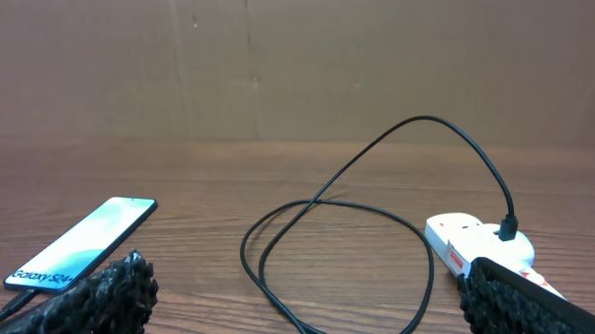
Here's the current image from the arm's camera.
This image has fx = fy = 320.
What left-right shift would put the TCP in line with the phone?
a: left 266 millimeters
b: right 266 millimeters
a

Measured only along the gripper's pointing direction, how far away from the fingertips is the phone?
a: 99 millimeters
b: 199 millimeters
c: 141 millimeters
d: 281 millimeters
b

